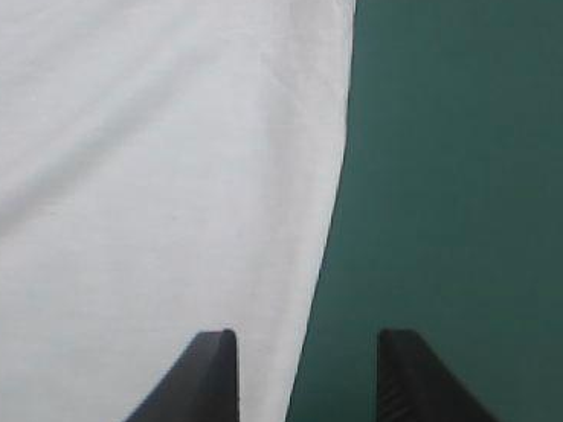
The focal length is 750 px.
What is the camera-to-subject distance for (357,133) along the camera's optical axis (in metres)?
0.29

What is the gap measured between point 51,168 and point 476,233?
6.33 inches

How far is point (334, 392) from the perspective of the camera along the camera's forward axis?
0.856ft

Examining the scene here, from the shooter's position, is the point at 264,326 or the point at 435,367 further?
the point at 264,326

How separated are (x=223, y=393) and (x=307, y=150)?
189mm

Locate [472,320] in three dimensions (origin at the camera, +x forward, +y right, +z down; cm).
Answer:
(26.5, 6.7, 3.8)

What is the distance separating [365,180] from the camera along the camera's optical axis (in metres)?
0.28

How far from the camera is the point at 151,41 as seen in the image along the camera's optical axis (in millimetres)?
301

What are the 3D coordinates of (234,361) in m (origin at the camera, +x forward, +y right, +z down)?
(0.111, -0.007, 0.022)

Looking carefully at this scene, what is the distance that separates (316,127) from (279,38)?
0.134ft

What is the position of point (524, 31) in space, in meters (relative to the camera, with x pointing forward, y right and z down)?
(0.293, 0.095, -0.071)

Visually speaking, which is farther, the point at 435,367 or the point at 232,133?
the point at 232,133

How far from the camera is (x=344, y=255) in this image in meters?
0.27

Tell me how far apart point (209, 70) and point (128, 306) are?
0.318 feet

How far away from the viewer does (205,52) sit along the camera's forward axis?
11.77 inches

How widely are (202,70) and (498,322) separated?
0.15 m

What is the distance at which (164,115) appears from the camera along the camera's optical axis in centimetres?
29.2

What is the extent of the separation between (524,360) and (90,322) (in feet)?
0.50

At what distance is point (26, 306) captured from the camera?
0.27 m

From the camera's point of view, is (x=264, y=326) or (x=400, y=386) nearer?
(x=400, y=386)

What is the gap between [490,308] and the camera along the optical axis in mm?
265
